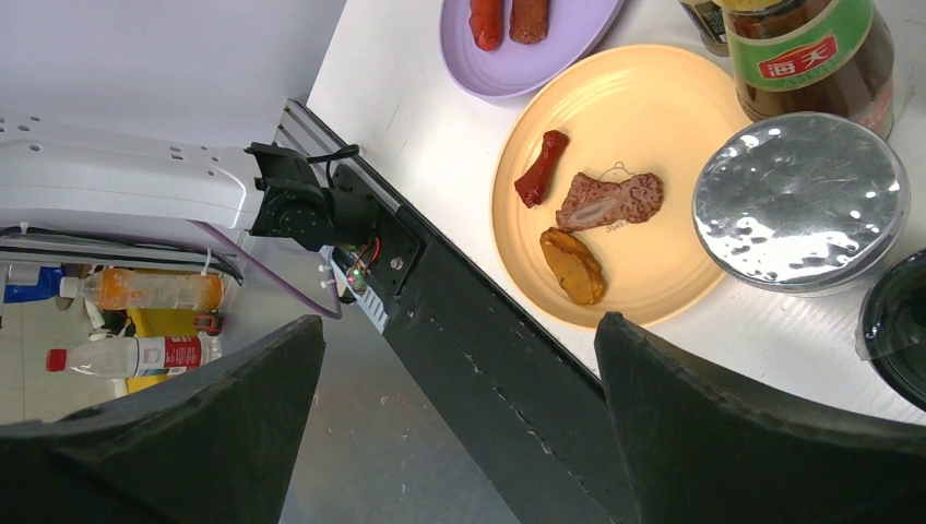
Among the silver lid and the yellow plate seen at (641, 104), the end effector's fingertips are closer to the silver lid.
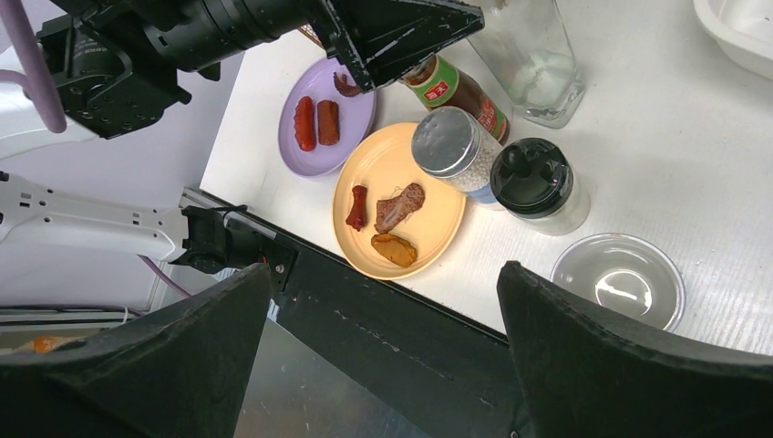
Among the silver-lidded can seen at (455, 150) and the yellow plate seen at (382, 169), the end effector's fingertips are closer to the silver-lidded can.
